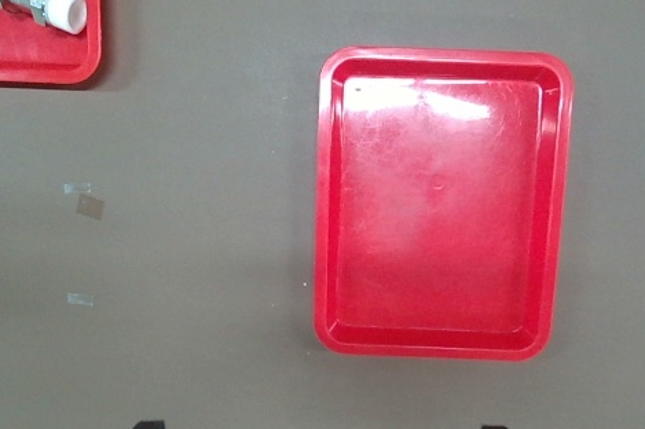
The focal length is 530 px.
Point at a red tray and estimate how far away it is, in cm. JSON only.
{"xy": [444, 143], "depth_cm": 58.9}
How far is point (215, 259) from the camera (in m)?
0.62
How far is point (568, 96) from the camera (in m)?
0.54
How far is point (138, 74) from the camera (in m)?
0.59
